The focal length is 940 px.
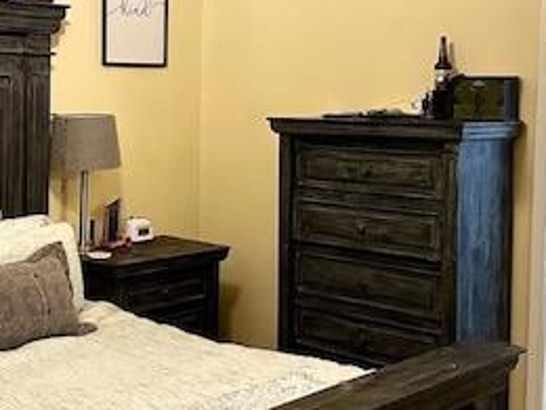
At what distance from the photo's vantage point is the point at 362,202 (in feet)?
12.4

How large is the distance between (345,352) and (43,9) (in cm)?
190

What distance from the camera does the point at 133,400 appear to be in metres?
2.48

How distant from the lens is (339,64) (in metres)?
4.31

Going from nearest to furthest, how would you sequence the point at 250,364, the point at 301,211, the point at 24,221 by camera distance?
1. the point at 250,364
2. the point at 24,221
3. the point at 301,211

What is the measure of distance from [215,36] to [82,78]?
2.76 feet

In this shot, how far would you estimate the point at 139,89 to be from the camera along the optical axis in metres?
4.49

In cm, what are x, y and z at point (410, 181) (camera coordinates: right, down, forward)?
(52, -9, 363)

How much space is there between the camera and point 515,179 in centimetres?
383

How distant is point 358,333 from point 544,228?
84cm

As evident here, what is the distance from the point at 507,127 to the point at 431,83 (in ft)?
1.47

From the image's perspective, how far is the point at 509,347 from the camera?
282 cm

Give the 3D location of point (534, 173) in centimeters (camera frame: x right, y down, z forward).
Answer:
(102, -13, 378)

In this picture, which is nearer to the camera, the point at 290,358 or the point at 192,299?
the point at 290,358

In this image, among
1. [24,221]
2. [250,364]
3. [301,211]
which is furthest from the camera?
[301,211]

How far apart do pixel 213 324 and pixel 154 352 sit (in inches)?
57.2

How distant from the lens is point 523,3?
12.4 ft

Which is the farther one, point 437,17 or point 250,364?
point 437,17

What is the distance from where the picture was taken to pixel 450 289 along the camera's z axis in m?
3.56

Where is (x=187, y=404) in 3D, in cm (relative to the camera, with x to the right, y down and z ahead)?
(-22, 52, 246)

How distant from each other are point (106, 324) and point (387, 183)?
1.22 meters

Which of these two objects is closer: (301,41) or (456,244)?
(456,244)

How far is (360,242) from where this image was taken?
3807mm
